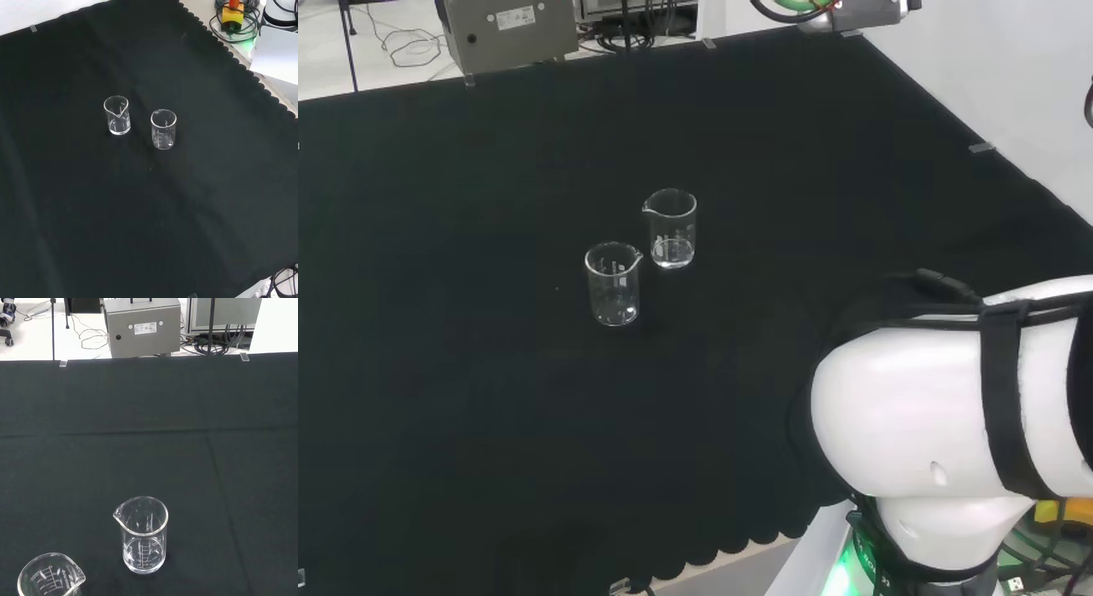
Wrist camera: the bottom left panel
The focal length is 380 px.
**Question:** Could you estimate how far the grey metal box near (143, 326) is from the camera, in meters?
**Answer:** 2.117 m.

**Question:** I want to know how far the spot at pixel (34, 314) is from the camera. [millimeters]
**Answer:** 2954 mm.

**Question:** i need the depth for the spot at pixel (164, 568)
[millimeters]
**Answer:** 557 mm.

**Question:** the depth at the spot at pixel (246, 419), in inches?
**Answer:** 32.9 in.

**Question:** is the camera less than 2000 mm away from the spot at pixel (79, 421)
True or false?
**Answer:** True.

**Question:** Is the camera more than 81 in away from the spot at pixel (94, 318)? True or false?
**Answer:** True.

